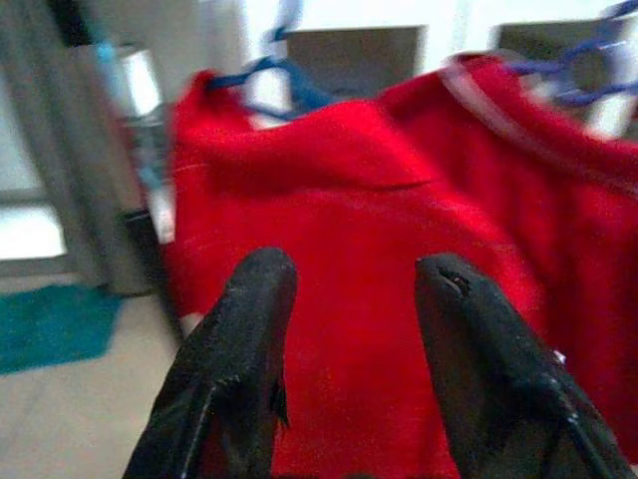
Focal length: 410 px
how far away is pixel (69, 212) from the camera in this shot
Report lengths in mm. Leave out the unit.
977

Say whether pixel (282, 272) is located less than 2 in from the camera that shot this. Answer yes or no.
no

